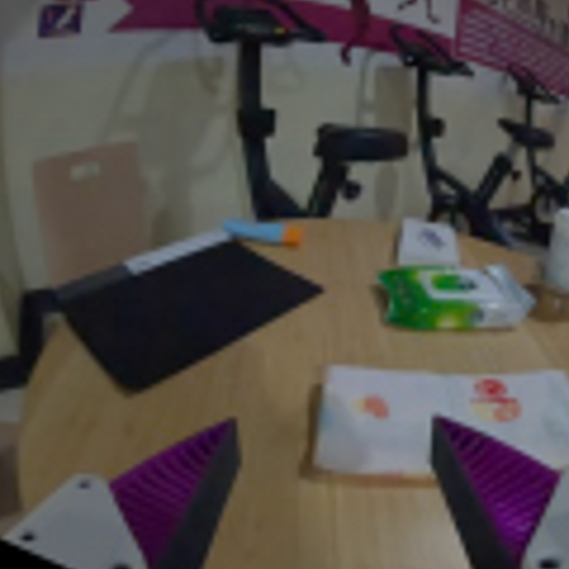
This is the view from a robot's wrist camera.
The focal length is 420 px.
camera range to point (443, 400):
0.38 m.
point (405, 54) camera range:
1.91 m.
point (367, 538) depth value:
0.27 m.
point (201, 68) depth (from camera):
1.76 m.
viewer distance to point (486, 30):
2.44 m.
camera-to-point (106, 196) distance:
1.24 m.
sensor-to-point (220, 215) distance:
2.22 m.
